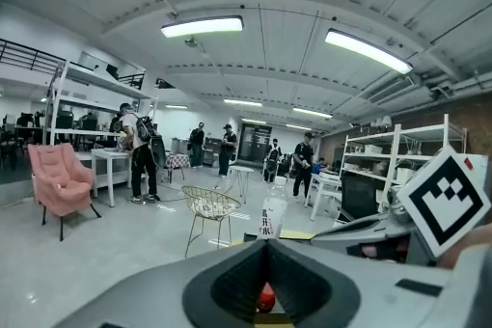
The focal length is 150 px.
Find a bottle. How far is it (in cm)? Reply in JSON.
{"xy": [275, 203], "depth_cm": 36.4}
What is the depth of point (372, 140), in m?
2.930
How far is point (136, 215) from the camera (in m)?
1.540
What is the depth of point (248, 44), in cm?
211.9
